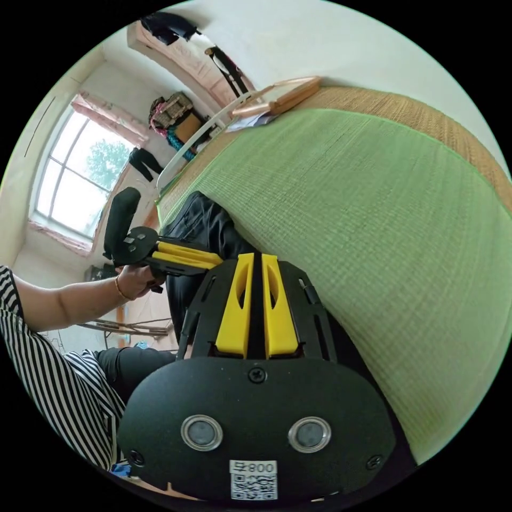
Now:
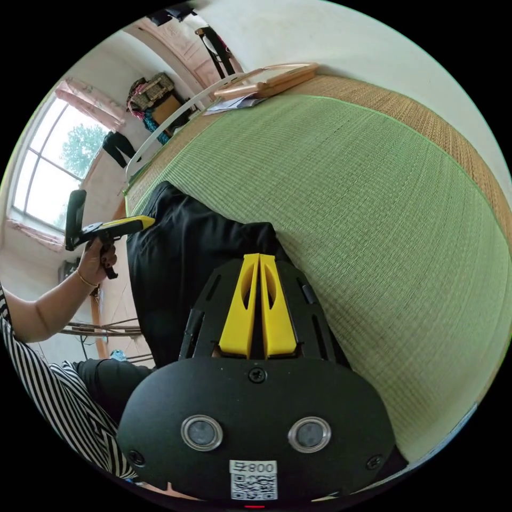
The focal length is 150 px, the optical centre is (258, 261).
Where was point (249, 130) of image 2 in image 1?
[266, 145]
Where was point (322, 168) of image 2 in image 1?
[327, 172]
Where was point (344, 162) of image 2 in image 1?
[345, 165]
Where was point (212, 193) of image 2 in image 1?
[238, 199]
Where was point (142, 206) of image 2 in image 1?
[174, 213]
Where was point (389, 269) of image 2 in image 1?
[386, 247]
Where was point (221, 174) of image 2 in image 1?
[244, 183]
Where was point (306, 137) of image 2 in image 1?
[314, 148]
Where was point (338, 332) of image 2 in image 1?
[344, 302]
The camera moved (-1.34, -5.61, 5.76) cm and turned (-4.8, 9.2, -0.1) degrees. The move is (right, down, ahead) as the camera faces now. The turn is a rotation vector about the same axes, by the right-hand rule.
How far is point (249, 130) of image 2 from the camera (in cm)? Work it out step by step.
Same point in image 1: (266, 145)
Lens distortion: too large to triangulate
Depth ~ 40.1 cm
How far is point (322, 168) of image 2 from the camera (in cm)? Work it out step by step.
Same point in image 1: (327, 172)
Lens distortion: too large to triangulate
Depth ~ 26.9 cm
